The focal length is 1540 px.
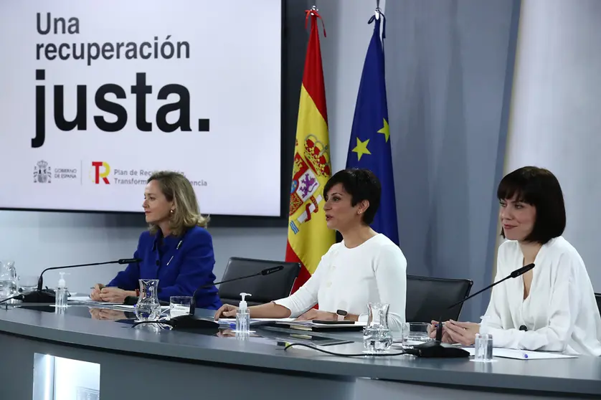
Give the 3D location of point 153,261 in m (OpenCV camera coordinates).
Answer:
(-0.69, 0.29, 7.23)

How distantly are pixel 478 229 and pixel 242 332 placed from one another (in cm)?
406

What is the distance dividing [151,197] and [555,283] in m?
3.02

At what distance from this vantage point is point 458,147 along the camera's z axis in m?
8.69

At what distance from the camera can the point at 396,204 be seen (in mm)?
9047

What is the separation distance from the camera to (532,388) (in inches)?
136

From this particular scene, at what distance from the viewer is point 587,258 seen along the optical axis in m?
7.36

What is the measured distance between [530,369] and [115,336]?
1392mm

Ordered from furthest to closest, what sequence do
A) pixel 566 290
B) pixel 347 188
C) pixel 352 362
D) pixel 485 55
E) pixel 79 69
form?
1. pixel 79 69
2. pixel 485 55
3. pixel 347 188
4. pixel 566 290
5. pixel 352 362

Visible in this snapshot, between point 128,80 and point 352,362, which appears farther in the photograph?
point 128,80

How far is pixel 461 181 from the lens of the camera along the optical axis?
8690 millimetres

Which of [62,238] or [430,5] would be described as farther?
[62,238]

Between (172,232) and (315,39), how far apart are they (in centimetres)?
215

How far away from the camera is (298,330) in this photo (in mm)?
4930

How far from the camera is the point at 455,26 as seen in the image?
28.5 ft

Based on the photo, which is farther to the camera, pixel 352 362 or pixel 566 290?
pixel 566 290

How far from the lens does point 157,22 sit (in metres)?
9.79

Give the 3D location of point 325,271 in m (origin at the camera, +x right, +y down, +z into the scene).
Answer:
(0.10, 0.29, 6.25)

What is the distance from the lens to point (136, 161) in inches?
389

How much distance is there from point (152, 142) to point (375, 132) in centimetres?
195

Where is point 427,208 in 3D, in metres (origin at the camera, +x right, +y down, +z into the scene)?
(0.73, 0.05, 8.88)

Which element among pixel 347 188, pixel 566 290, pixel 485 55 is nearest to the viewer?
pixel 566 290

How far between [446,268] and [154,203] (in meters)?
2.16
